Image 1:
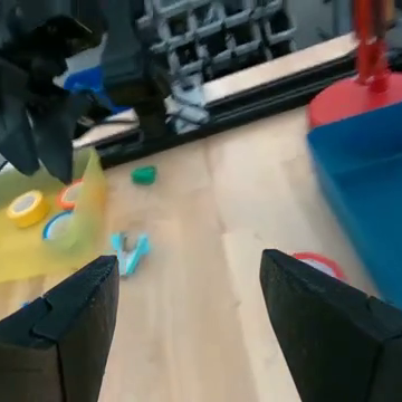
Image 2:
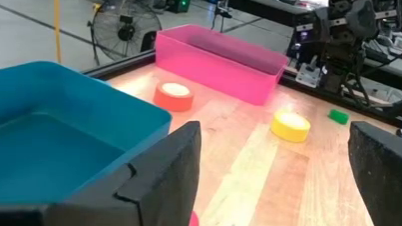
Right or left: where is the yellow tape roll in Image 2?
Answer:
right
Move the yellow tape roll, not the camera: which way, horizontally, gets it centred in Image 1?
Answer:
right
